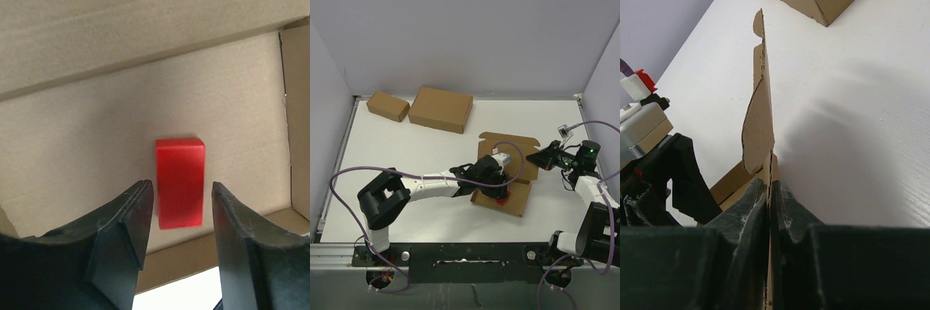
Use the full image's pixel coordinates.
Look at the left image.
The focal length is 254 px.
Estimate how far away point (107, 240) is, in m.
0.073
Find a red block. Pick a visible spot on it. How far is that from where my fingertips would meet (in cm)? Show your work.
Where the fingertips would meet: at (181, 185), depth ≈ 15.0 cm
Red block: at (180, 174), depth ≈ 15.2 cm
Forward = object depth - fingertip depth = 15.2 - 15.0 = 0.2 cm
Right of the fingertips ≈ -0.1 cm
Down from the fingertips ≈ -0.6 cm
Straight-line distance = √(forward² + right² + down²) = √(0.2² + (-0.1)² + (-0.6)²) = 0.6 cm
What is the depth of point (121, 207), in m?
0.099
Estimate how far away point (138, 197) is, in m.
0.113
